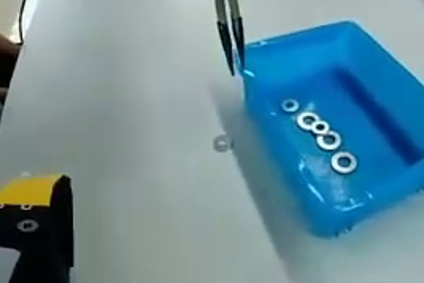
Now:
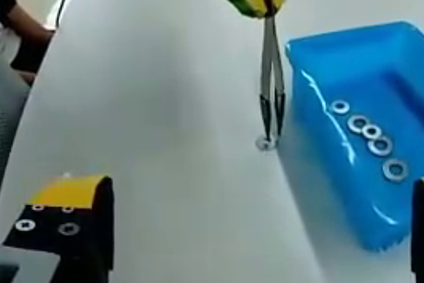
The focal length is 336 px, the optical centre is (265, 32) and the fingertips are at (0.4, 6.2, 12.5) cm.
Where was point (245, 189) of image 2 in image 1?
[204, 190]
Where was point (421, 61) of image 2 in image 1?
[367, 58]
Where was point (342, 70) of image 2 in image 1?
[291, 71]
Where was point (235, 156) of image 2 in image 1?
[194, 160]
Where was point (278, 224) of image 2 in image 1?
[238, 219]
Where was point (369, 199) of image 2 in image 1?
[318, 190]
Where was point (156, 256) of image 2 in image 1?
[125, 258]
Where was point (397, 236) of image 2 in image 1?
[348, 223]
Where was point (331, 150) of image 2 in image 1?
[281, 147]
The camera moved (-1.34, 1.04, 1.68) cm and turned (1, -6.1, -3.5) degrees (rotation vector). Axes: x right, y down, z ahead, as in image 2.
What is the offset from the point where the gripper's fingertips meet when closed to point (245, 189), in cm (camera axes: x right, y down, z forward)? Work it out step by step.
Match in image 1: (204, 190)
Lens distortion: too large to triangulate
Depth by eye ≈ 20.8 cm
Right of the camera ≈ -1.4 cm
Down from the camera ≈ 10.6 cm
Offset = (right, down, depth) - fingertips = (-1.4, 10.6, 20.8) - (0.4, 6.2, 12.5) = (-1.8, 4.4, 8.3) cm
If I closed now, would that point be between the fingertips? no
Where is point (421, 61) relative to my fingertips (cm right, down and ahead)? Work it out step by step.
Match in image 1: (367, 58)
Lens distortion: too large to triangulate
Depth by eye ≈ 26.8 cm
Right of the camera ≈ 13.5 cm
Down from the camera ≈ 2.5 cm
Offset = (right, down, depth) - fingertips = (13.5, 2.5, 26.8) - (0.4, 6.2, 12.5) = (13.1, -3.7, 14.3) cm
If I closed now, would that point be between the fingertips? no
